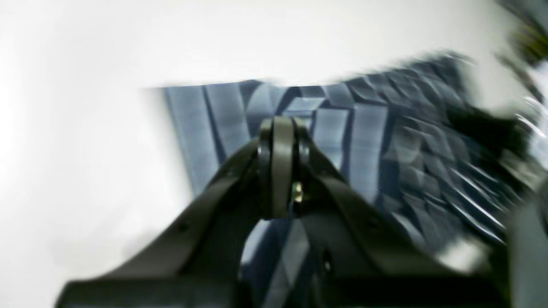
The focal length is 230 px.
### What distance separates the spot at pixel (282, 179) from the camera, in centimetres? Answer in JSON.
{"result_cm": 9.9}

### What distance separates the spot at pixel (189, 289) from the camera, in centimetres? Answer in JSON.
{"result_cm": 3.9}

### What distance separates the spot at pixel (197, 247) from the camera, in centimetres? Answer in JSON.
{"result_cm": 5.6}

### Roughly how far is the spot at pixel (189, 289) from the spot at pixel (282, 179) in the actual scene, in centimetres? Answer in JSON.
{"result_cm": 6.3}

